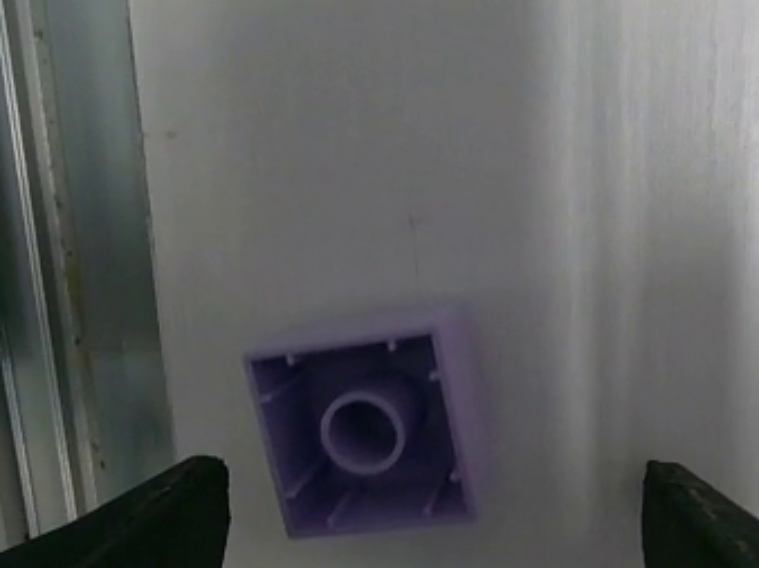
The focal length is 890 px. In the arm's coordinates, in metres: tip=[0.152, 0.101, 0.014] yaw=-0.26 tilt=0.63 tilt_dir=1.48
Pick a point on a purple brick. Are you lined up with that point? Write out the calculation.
Purple brick: at (367, 400)
Going straight down, the gripper lands at: (430, 480)
Error right in the picture ~ -0.008 m
Error up in the picture ~ 0.016 m
Picture right, in the arm's axes = (cos(yaw), sin(yaw)) = (cos(-0.26), sin(-0.26)) = (0.966, -0.257)
Picture up, in the arm's axes = (-sin(yaw), cos(yaw)) = (0.257, 0.966)
Move = error right * picture right + error up * picture up = -0.008 * (0.966, -0.257) + 0.016 * (0.257, 0.966) = (-0.004, 0.018) m
Goal = tip + move = (0.152, 0.101) + (-0.004, 0.018) = (0.148, 0.119) m
Length of the move = sqrt((-0.004)**2 + 0.018**2) = 0.018 m
Lined up (within 0.02 m)? 0.018 < 0.02, so yes
